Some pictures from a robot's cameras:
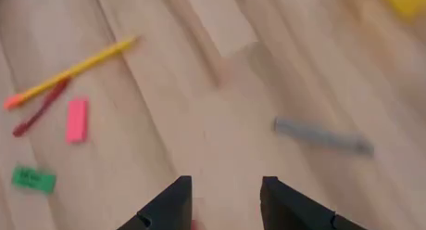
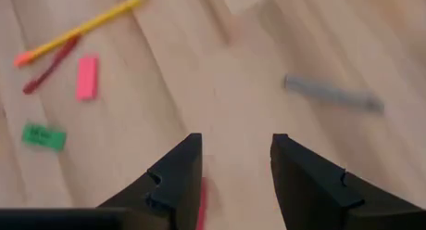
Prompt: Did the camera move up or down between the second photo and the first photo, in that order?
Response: Up.

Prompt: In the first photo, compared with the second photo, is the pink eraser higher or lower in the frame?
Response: Lower.

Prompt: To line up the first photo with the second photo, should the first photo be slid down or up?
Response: Up.

